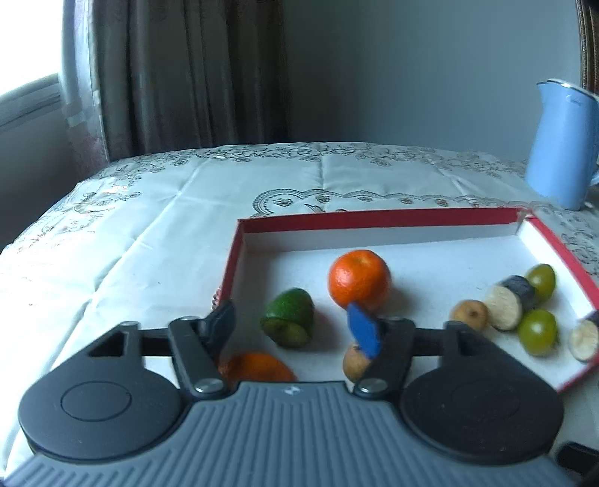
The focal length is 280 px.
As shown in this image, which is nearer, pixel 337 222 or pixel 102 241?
pixel 337 222

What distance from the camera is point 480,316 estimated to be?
14.7 cm

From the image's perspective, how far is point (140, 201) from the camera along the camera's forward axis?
14.11 inches

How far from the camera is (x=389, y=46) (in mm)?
861

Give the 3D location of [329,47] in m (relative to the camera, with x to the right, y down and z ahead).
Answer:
(0.153, -0.788, 0.956)

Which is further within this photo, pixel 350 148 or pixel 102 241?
pixel 350 148

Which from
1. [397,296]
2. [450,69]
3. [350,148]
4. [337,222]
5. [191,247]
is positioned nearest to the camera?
[397,296]

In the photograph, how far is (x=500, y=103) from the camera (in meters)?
0.767

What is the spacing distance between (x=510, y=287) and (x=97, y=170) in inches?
31.76

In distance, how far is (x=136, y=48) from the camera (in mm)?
488

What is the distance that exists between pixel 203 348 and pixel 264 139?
3.891 ft

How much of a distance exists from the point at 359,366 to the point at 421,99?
111.0 centimetres

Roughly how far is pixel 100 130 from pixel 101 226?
0.396 m

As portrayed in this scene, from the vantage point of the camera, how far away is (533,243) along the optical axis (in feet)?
0.738

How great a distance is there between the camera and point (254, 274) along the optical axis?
0.740 feet

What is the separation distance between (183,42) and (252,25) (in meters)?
0.400

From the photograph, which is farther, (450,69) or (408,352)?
(450,69)

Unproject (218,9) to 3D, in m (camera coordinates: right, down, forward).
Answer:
(-0.237, -0.732, 0.650)

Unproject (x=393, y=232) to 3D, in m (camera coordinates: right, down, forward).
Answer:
(0.093, -0.005, 0.246)

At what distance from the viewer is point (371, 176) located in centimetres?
39.8

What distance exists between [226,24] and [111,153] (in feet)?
1.932

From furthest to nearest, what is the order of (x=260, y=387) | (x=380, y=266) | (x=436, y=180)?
(x=436, y=180) > (x=380, y=266) > (x=260, y=387)

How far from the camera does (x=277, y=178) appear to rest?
0.393m
